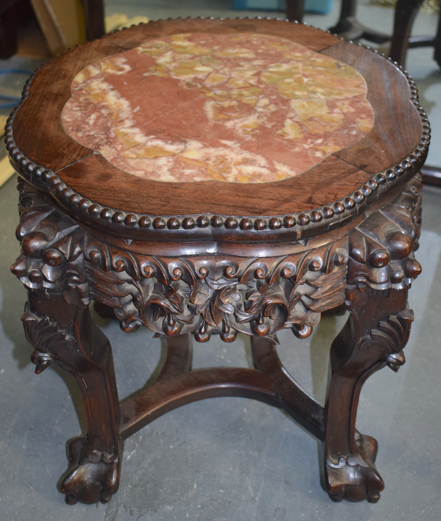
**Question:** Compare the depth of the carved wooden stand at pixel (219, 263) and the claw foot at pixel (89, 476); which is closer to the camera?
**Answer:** The carved wooden stand.

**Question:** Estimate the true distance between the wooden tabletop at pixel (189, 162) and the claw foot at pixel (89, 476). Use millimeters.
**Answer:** Approximately 431 mm.

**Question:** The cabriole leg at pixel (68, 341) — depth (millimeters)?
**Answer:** Approximately 941 mm.

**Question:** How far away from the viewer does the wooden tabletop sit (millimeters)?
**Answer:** Approximately 899 mm.

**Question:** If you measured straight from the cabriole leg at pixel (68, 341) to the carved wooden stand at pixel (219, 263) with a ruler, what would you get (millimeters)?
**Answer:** Approximately 211 mm.

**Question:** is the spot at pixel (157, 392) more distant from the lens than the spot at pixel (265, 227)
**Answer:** Yes.

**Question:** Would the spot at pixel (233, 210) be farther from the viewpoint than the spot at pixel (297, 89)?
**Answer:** No.

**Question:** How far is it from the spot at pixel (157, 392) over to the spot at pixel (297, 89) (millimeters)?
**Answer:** Approximately 441 mm.

